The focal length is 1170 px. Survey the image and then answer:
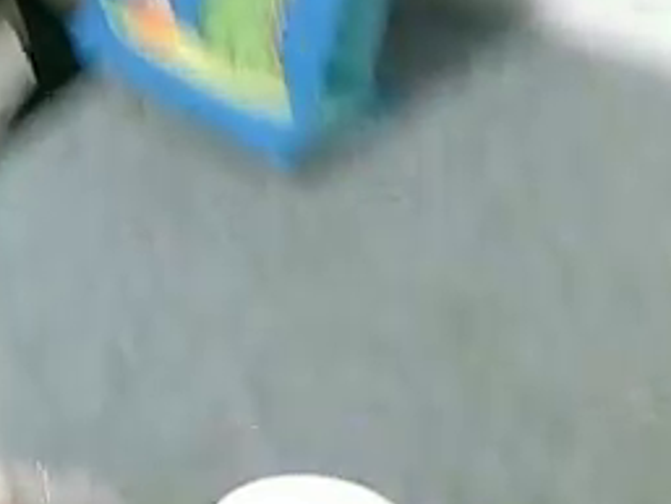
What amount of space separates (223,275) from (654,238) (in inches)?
8.24

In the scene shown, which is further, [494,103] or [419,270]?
[494,103]

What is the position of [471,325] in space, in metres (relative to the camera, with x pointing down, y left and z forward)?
(0.032, -0.061, 0.523)

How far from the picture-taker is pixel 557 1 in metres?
0.639

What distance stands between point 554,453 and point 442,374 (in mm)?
68

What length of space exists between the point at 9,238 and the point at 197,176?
0.109 metres

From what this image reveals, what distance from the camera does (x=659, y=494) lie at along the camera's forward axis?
430mm

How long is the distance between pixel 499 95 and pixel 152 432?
27.1cm

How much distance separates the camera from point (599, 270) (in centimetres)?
52.9

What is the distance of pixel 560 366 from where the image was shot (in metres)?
0.490

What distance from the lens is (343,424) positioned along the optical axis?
496 mm

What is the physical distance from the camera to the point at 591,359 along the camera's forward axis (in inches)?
19.29

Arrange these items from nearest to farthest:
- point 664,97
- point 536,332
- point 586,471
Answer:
point 586,471 < point 536,332 < point 664,97

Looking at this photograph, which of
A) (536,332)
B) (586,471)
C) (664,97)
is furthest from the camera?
(664,97)

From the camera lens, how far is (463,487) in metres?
0.454

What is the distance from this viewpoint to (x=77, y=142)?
2.367 ft

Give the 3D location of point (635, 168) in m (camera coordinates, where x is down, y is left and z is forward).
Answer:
(-0.040, -0.146, 0.575)

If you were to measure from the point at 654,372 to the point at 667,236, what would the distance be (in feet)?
0.273

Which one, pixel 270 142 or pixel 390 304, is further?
pixel 270 142

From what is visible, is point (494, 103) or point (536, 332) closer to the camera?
point (536, 332)

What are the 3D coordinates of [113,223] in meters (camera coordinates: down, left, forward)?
(-0.015, 0.120, 0.649)

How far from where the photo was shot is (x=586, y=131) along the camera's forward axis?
23.90 inches

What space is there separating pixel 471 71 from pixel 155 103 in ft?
0.638
